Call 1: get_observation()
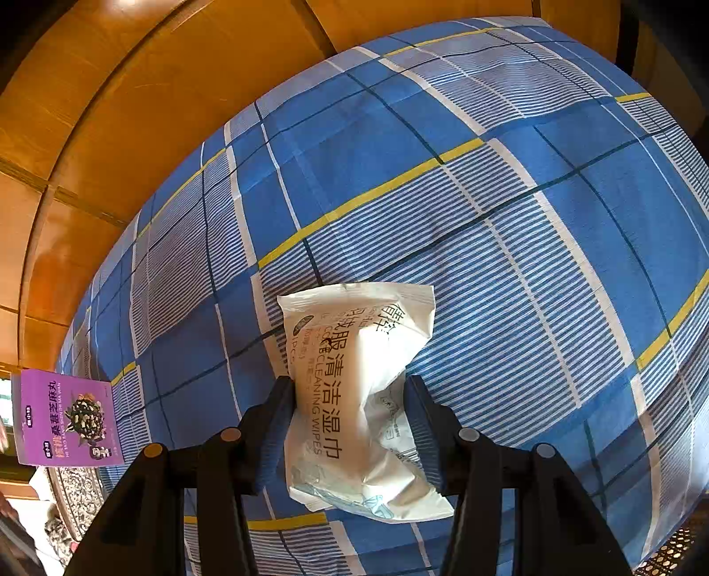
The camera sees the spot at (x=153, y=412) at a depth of 18.7 centimeters.
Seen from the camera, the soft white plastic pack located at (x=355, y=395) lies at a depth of 9.3 centimeters.
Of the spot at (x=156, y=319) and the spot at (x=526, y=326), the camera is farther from the spot at (x=156, y=319).
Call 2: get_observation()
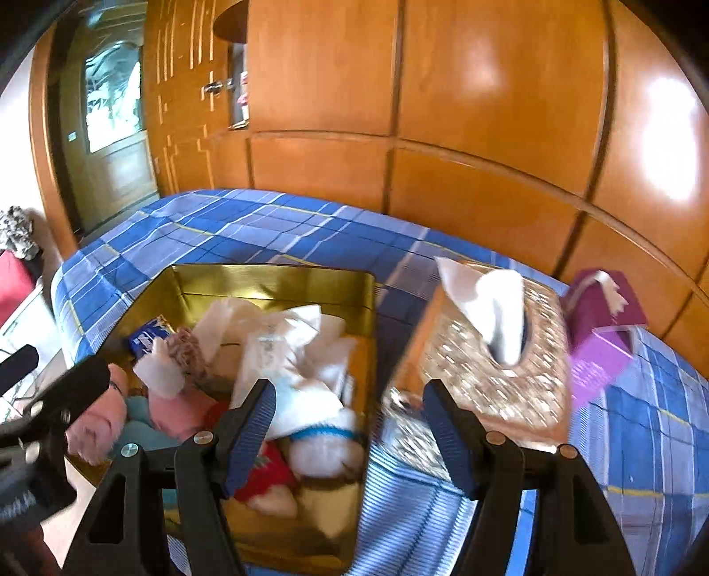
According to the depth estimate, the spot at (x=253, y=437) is 8.3 centimeters from the camera.
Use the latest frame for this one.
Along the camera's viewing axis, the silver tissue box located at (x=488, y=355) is 14.5 centimeters out.
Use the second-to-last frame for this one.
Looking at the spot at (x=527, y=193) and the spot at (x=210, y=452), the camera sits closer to the spot at (x=210, y=452).
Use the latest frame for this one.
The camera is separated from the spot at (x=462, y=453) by 7.0 centimeters.
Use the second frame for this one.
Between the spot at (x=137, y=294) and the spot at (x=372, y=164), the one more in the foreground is the spot at (x=137, y=294).
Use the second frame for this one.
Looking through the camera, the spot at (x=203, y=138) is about 105.5 centimeters away.
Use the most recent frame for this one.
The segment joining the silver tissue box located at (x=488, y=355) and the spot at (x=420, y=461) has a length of 8.6 centimeters.
